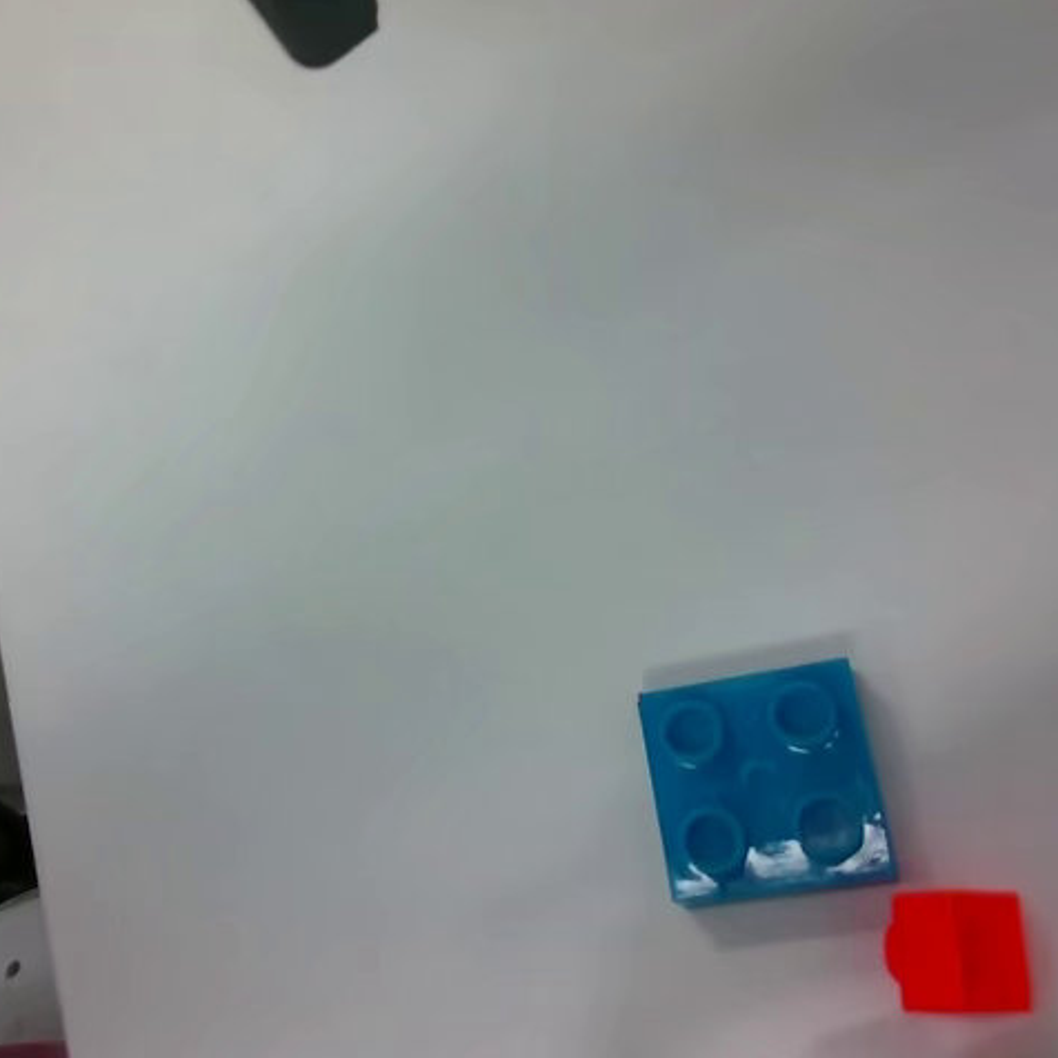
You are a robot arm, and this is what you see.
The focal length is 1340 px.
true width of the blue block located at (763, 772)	3.1 cm
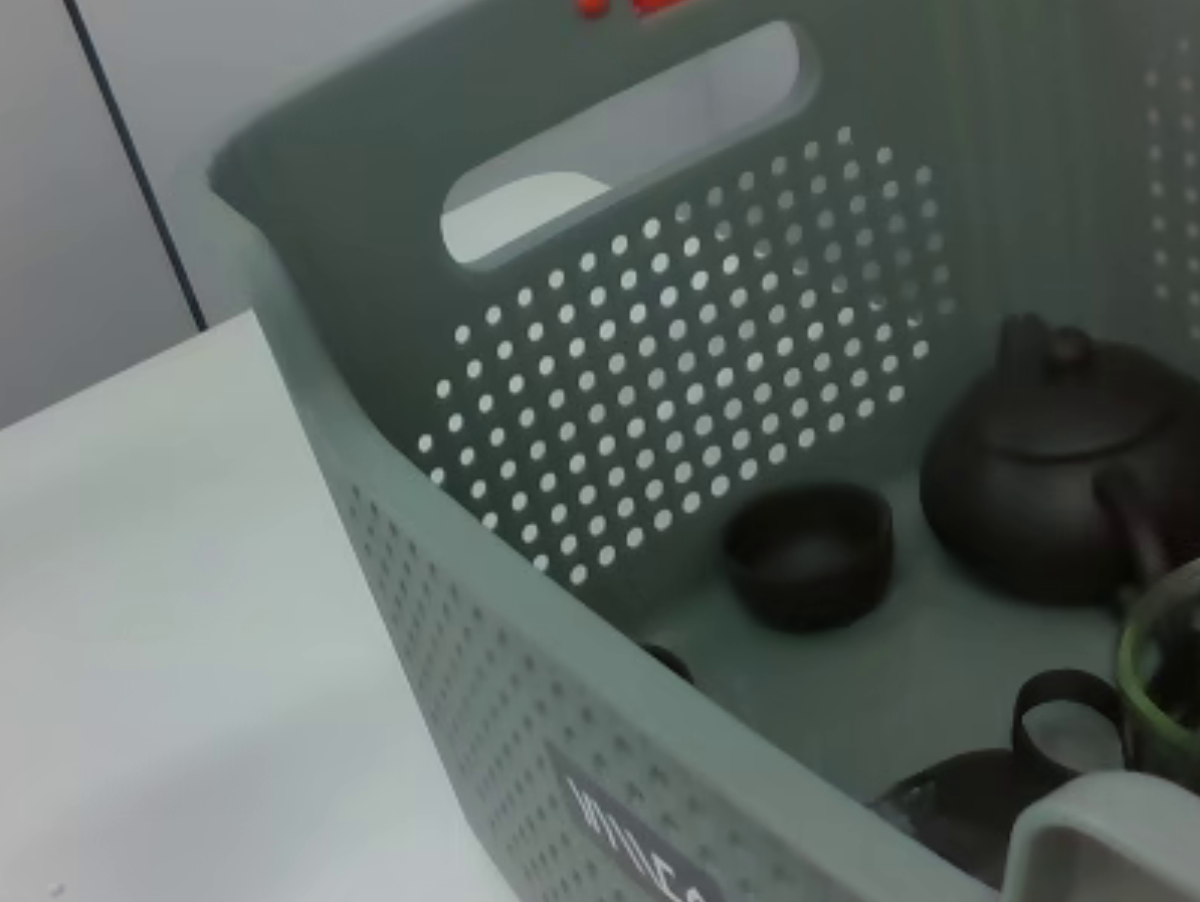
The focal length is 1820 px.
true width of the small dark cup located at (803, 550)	4.6 cm
